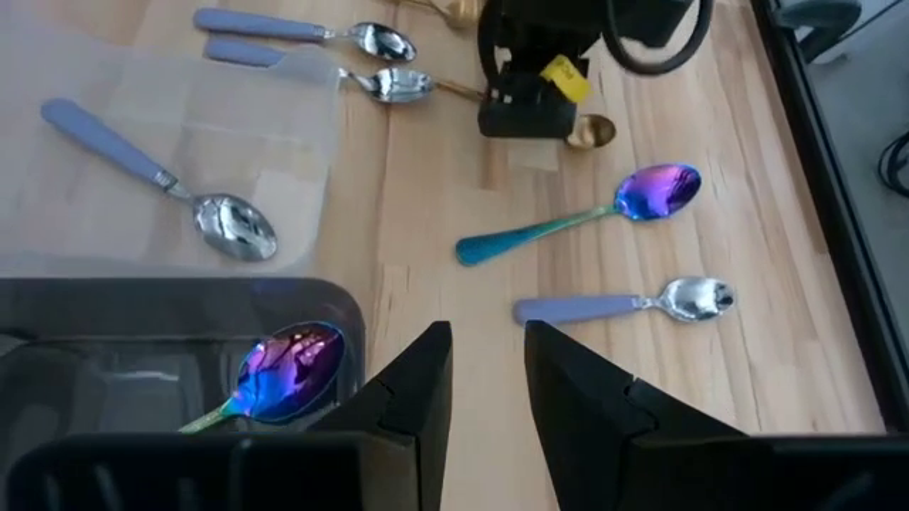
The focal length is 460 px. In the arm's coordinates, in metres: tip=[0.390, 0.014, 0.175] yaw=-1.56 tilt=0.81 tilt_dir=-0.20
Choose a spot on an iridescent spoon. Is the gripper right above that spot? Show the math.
Iridescent spoon: pixel (291, 372)
Spot straight below the gripper: (402, 414)
Error right in the image ≈ -0.061 m
Error up in the image ≈ 0.014 m
Image right, in the arm's axes = (cos(yaw), sin(yaw)) = (cos(-1.56), sin(-1.56)) = (0.011, -1.000)
Image up, in the arm's axes = (-sin(yaw), cos(yaw)) = (1.000, 0.011)
Move = error right * image right + error up * image up = -0.061 * (0.011, -1.000) + 0.014 * (1.000, 0.011) = (0.013, 0.061) m
Target = tip + move = (0.390, 0.014) + (0.013, 0.061) = (0.403, 0.075) m
Distance to move = sqrt(0.013^2 + 0.061^2) = 0.062 m
Lined up (within 0.02 m)? 0.062 >= 0.02, so no
